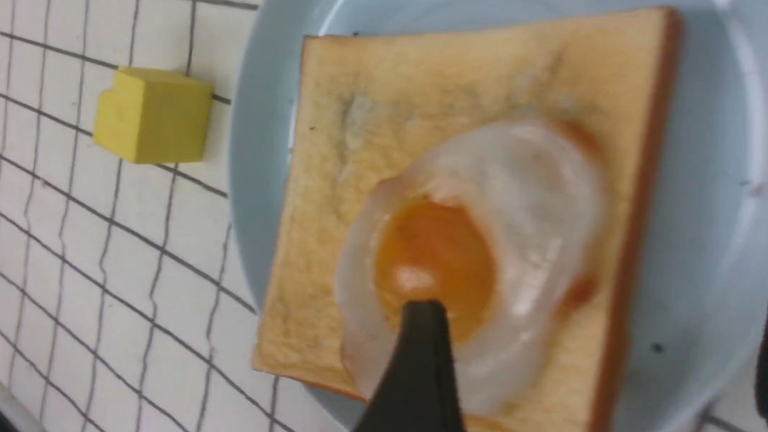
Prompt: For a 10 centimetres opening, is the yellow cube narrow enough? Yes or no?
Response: yes

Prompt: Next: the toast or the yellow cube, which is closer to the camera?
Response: the toast

